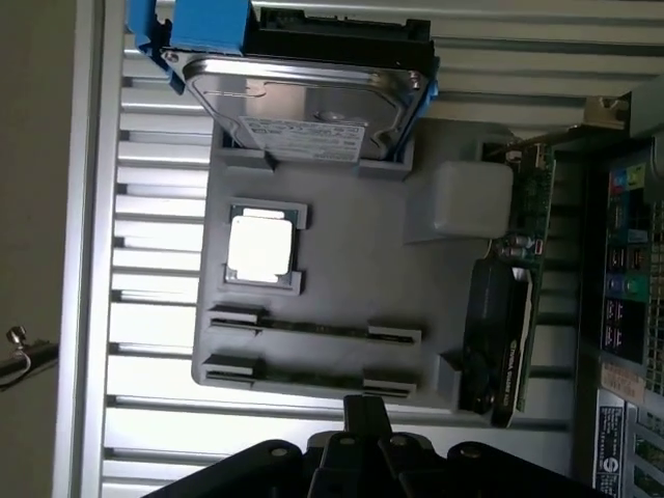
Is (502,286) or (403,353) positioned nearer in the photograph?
(502,286)

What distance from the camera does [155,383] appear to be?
0.30 meters

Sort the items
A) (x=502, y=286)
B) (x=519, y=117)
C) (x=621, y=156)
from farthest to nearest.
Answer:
1. (x=519, y=117)
2. (x=621, y=156)
3. (x=502, y=286)

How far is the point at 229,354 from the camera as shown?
0.29 m

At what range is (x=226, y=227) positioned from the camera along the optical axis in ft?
0.97

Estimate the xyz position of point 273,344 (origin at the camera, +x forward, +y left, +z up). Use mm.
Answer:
(294, 42, -66)

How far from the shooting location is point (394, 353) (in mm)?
292

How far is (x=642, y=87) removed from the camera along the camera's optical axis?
0.23 meters

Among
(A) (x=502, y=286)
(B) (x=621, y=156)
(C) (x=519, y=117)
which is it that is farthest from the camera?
(C) (x=519, y=117)

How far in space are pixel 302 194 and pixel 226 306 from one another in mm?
97

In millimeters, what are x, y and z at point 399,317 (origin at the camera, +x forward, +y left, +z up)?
(293, -49, -46)

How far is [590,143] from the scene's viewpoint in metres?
0.28

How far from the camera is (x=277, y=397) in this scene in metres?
0.30

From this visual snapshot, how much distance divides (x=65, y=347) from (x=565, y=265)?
37.8 cm

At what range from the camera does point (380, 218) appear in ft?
0.96

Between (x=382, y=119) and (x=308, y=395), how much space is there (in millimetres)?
198

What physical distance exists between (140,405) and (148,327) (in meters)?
0.06

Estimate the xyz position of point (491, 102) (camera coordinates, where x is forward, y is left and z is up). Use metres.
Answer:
(0.302, -0.119, 0.113)

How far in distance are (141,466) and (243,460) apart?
26.5 cm

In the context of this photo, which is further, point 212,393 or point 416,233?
point 212,393

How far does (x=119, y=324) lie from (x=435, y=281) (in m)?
0.24

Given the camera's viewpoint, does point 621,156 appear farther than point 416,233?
Yes

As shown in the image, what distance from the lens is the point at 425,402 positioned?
293 mm
